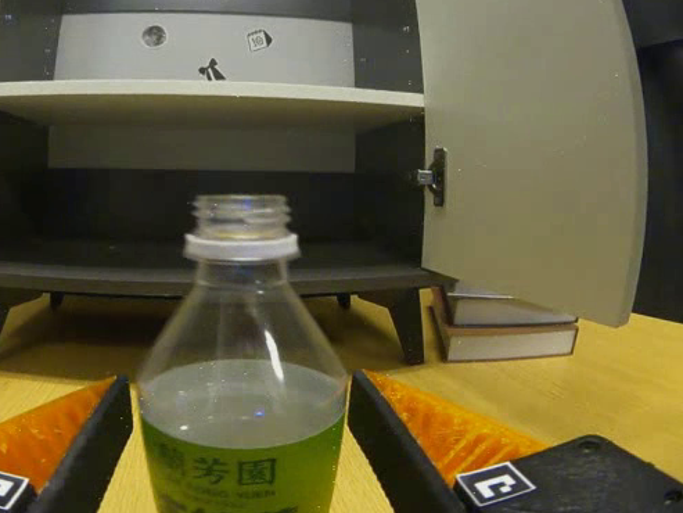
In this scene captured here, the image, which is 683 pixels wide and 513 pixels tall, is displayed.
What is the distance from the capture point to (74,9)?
0.476 metres

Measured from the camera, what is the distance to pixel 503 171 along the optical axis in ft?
1.076

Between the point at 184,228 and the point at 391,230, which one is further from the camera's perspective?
the point at 184,228

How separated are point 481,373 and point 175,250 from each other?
400mm

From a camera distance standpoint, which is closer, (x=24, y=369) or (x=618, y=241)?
(x=618, y=241)

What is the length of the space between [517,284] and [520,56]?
0.631 feet

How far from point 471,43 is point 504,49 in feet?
0.158

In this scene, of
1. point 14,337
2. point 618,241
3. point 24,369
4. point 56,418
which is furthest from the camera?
point 14,337

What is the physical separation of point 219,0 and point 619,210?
0.628 m

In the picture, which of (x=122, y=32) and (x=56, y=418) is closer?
(x=56, y=418)

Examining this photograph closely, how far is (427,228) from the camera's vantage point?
0.443m

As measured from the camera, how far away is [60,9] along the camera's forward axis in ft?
1.485

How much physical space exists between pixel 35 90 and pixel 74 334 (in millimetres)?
353

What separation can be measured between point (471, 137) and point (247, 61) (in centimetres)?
40.5

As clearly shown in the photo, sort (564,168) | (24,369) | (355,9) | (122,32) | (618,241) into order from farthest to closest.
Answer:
(355,9) > (122,32) > (24,369) > (564,168) > (618,241)

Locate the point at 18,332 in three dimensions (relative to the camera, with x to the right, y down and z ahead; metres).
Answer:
(-0.400, 0.130, 0.452)

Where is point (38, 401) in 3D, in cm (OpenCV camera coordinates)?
(-26.5, 16.8, 32.2)

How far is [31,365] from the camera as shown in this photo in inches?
14.99

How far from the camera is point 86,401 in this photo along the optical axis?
4.79 inches

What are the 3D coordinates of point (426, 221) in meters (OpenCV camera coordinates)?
(0.087, -0.038, 0.445)

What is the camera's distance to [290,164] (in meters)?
0.629

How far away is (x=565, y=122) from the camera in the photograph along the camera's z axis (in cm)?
25.7

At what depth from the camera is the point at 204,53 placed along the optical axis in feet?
1.860
